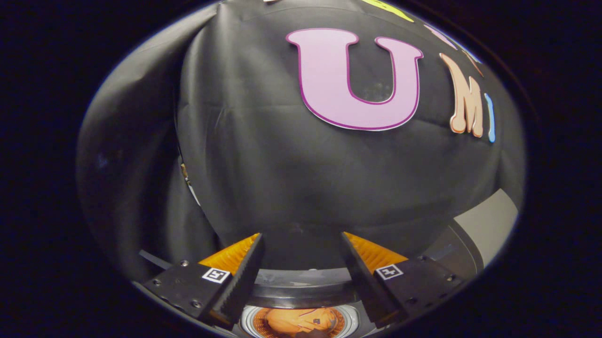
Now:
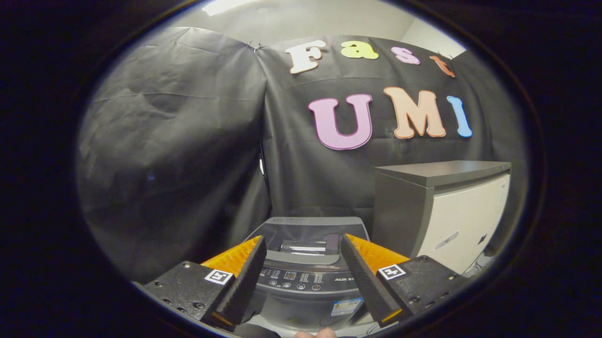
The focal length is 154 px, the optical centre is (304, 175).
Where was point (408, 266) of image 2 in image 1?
on the gripper
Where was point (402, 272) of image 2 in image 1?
on the gripper
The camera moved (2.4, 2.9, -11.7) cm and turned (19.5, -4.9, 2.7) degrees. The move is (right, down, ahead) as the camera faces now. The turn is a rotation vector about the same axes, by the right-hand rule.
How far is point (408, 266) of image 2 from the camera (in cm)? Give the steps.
Same point in image 1: it moves with the camera, so can't triangulate
Depth by eye ≈ 5.7 cm
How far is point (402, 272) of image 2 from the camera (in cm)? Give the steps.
Same point in image 1: it moves with the camera, so can't triangulate
Depth by eye ≈ 5.3 cm
